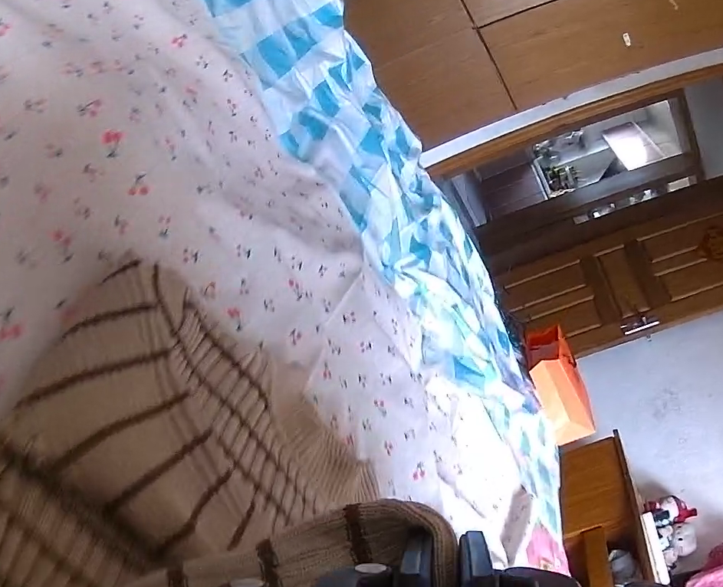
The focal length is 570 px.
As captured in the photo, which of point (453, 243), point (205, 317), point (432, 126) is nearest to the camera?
point (205, 317)

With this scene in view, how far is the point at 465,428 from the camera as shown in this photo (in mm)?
757

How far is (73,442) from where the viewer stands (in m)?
0.221

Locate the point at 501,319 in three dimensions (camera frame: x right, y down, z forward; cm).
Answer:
(34.7, 6.2, 139.1)

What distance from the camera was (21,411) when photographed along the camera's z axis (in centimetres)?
21.3

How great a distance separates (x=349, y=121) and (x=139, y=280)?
605mm

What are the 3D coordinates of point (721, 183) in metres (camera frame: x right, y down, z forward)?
(2.132, -0.776, 2.954)

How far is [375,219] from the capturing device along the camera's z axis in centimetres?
74.3

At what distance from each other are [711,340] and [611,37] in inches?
58.18

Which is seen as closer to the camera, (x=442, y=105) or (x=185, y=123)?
(x=185, y=123)

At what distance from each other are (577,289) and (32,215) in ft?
9.816

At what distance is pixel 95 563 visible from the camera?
8.50 inches

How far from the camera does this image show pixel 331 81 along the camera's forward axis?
850 mm

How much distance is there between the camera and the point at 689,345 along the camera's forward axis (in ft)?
7.841

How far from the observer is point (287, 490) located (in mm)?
368

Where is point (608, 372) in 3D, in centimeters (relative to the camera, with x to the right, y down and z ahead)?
(117.6, 35.5, 253.0)

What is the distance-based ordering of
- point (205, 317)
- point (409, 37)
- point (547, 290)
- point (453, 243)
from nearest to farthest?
point (205, 317), point (453, 243), point (409, 37), point (547, 290)

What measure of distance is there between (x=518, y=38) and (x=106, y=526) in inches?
88.58

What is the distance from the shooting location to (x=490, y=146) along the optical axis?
2891 mm

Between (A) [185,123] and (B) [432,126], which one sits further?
(B) [432,126]

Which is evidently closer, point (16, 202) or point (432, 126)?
point (16, 202)

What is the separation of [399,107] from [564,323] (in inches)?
54.85

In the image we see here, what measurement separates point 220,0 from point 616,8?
6.215 ft
